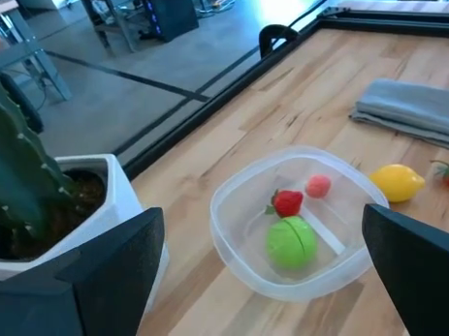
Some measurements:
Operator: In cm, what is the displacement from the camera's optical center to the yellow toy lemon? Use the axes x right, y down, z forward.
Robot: (18.3, 1.7, 34.9)
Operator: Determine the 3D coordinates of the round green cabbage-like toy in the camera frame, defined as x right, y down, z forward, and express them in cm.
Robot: (5.8, 7.2, 31.0)
